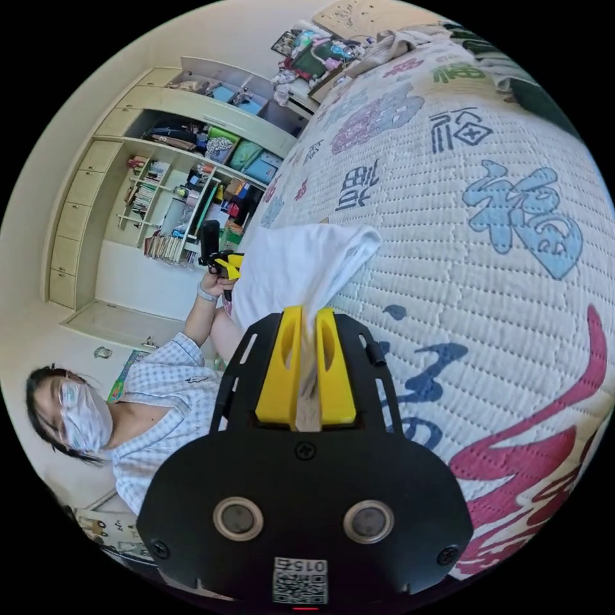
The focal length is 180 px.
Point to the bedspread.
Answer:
[487, 192]

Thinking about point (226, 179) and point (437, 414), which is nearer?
point (437, 414)

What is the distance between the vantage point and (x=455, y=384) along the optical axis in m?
0.07

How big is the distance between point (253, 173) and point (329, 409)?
2540 mm

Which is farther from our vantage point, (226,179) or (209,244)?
(226,179)

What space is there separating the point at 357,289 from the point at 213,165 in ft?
7.67

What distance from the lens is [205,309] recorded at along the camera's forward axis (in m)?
0.48

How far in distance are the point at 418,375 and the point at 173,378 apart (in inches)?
17.94

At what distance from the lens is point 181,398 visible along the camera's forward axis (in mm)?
279

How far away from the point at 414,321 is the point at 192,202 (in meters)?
2.35

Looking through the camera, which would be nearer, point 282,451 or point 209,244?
point 282,451

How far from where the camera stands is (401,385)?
9.7 cm

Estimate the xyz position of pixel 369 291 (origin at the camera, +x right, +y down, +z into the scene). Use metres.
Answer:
(0.049, -0.015, 0.138)

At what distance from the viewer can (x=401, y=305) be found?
0.11 m

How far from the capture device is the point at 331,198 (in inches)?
8.41

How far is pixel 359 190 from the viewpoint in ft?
0.55

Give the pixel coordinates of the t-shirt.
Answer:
[301,269]

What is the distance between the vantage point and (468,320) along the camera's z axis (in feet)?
0.24

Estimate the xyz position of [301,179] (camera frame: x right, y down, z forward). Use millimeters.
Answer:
(-13, -274, 318)
